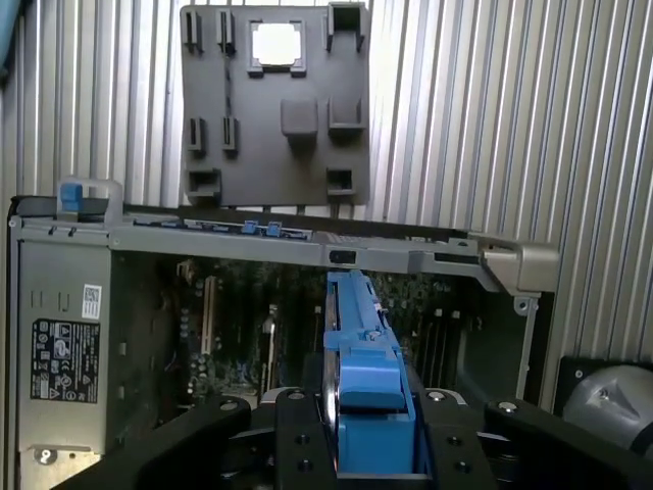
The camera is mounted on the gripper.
- Please give distance of the blue-framed disk at pixel (359,338) from the surface at (102,256). Tell me briefly.
- Around 23.4 centimeters, point to point.
- Please tell me the depth of the blue-framed disk at pixel (359,338) as seen from the camera. Tell me briefly.
- The camera is 14.6 centimeters from the blue-framed disk at pixel (359,338).
- The surface at (102,256) is it farther from camera than the surface at (207,362)? (Y/N)
- N
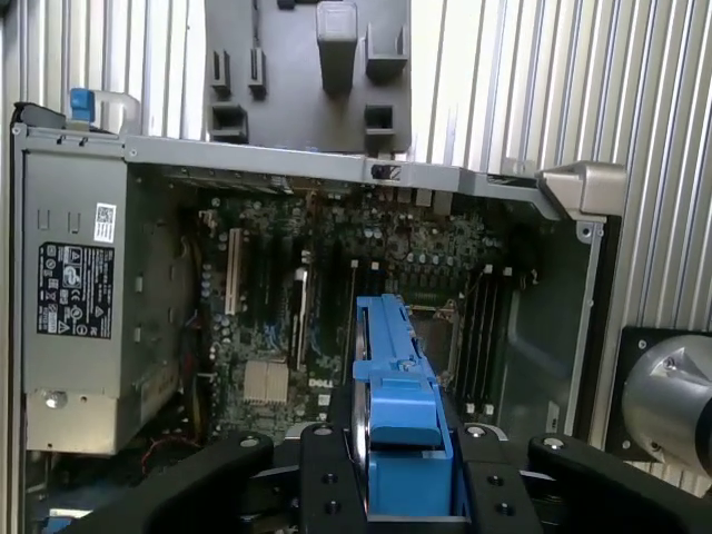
- Please give distance of the surface at (57,114) from the blue bracket at pixel (397,402). Tell me briefly.
- Around 33.0 centimeters, point to point.
- Please tell me the depth of the blue bracket at pixel (397,402) as seen from the camera. Tell me briefly.
- The camera is 11.4 centimeters from the blue bracket at pixel (397,402).
- The surface at (177,392) is it farther from camera than the surface at (57,114)? (Y/N)
- Y
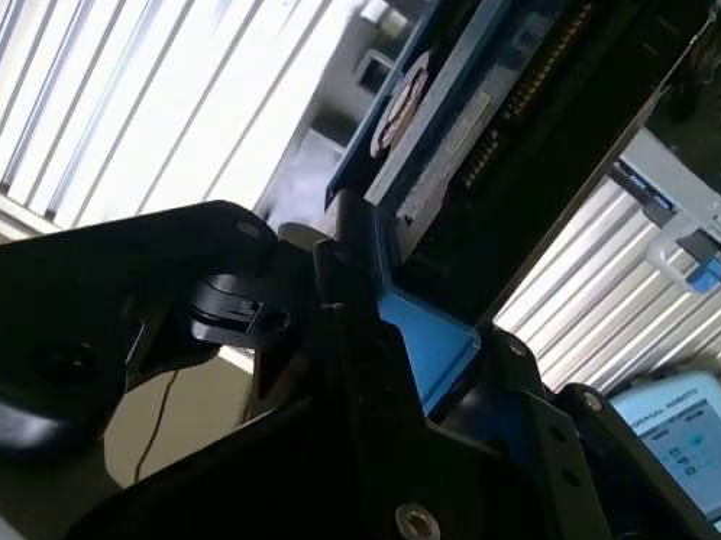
- Please give distance of the disk at pixel (497,117) from the surface at (109,84). Tell me briefly.
- Around 41.0 centimeters, point to point.
- Please tell me the depth of the disk at pixel (497,117) as seen from the camera. Tell me briefly.
- The camera is 12.2 centimeters from the disk at pixel (497,117).
- The blue-framed tablet at pixel (701,452) is it farther from camera than the surface at (109,84)? (Y/N)
- Y
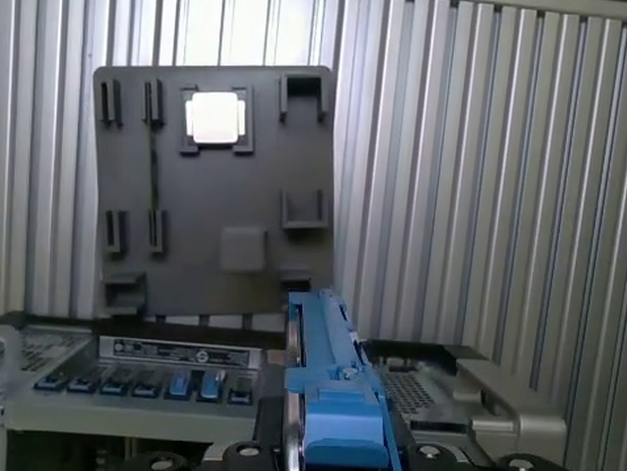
- Please give distance of the surface at (423,255) from the surface at (196,150). Tell me briefly.
- Around 22.4 centimeters, point to point.
- Please tell me the depth of the blue bracket at pixel (330,428) as seen from the camera. Tell me briefly.
- The camera is 11.3 centimeters from the blue bracket at pixel (330,428).
